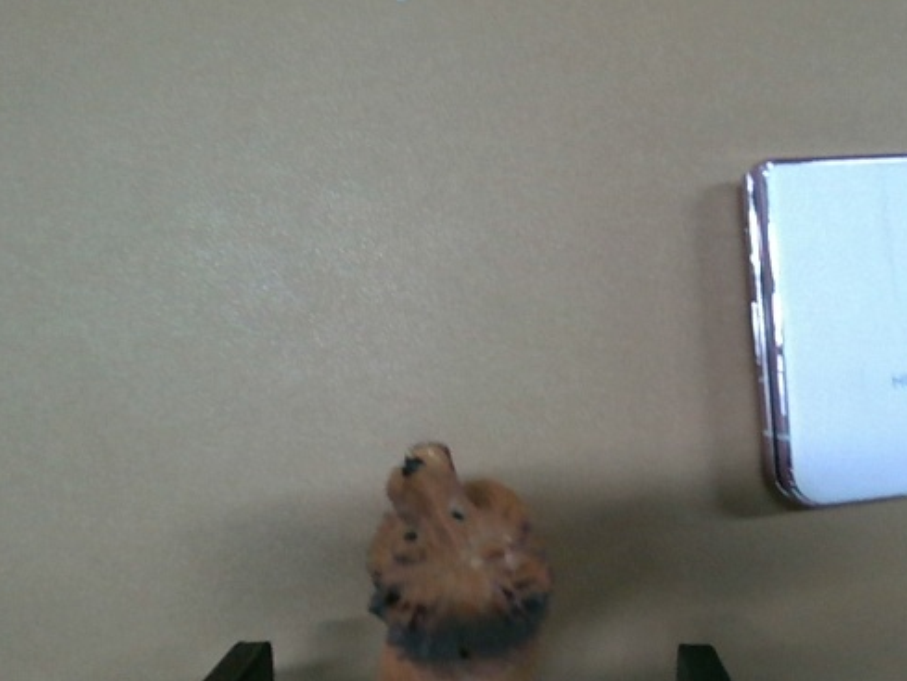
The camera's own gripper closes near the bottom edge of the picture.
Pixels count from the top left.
The depth at the lion statue at pixel (457, 637) is 11.6 centimetres.
In the tool frame, the up-or-down offset from the tool line to the lion statue at pixel (457, 637) is 2.7 centimetres up.
